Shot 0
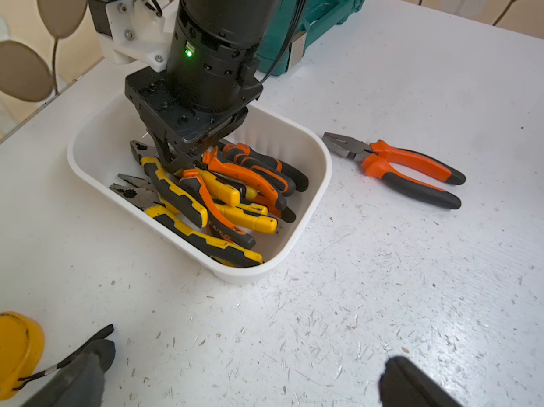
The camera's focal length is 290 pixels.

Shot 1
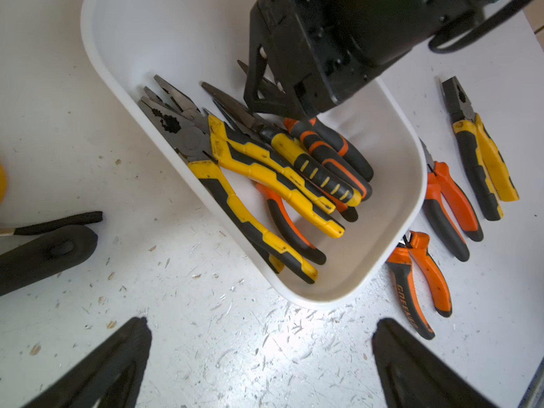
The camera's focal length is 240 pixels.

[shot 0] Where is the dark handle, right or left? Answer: Right.
